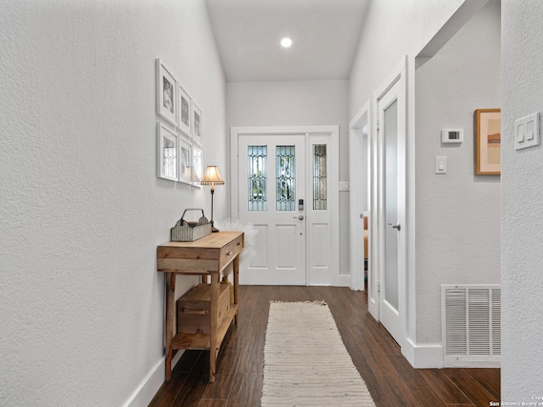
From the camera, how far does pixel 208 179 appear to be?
2.87 metres

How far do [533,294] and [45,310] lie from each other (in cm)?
161

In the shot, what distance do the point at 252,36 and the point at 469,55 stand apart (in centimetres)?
234

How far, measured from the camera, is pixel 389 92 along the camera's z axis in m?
2.77

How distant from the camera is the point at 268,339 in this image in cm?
264

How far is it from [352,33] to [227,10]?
1403mm

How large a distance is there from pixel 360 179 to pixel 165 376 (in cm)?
318

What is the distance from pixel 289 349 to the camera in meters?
2.46

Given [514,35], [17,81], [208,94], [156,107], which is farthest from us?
[208,94]

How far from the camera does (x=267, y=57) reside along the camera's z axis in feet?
13.6

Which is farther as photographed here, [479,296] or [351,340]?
[351,340]

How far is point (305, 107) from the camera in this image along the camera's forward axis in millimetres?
4574

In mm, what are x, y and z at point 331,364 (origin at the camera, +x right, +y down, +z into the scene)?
(393, 1058, 2219)

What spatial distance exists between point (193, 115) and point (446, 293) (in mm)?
2253

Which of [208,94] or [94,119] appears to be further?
[208,94]

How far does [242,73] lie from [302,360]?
11.7ft

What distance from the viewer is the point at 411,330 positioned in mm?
2301

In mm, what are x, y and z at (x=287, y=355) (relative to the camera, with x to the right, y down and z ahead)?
(112, 1061, 2361)

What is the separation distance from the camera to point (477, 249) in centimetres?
225

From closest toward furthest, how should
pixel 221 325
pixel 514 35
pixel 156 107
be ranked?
pixel 514 35 → pixel 156 107 → pixel 221 325

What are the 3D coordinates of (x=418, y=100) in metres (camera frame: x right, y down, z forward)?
(0.97, -0.68, 2.25)

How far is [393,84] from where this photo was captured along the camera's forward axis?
2.67m

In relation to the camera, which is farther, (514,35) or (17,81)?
(514,35)
